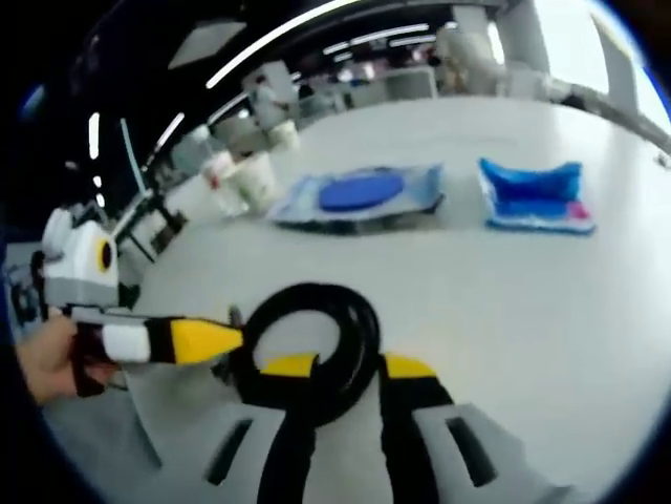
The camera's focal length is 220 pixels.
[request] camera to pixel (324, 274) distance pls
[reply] roughly 7.4 inches
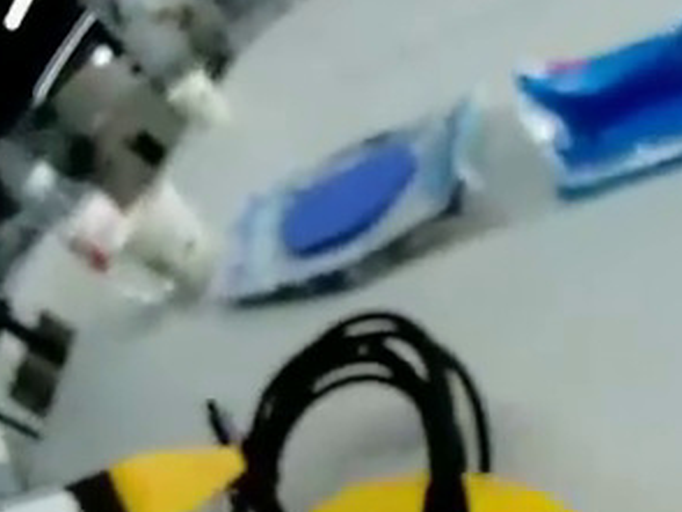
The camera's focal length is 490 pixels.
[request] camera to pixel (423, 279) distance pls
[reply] roughly 9.6 inches
